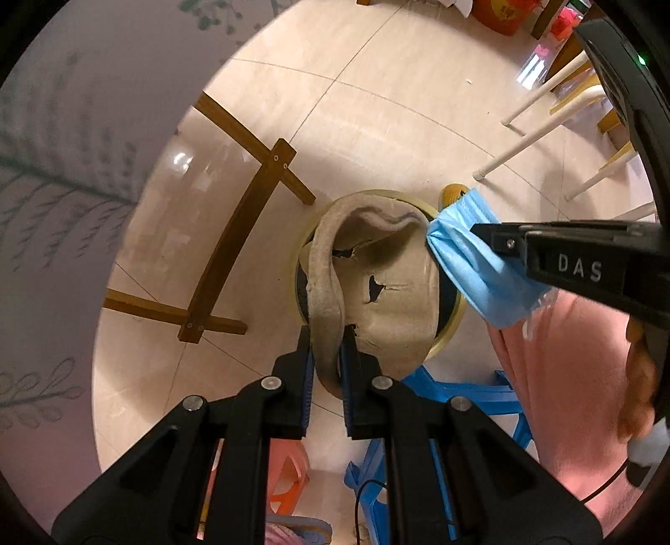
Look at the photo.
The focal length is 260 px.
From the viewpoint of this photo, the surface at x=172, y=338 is 64 centimetres away.
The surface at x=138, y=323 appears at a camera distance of 66 centimetres.
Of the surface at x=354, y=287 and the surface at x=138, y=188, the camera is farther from the surface at x=354, y=287.
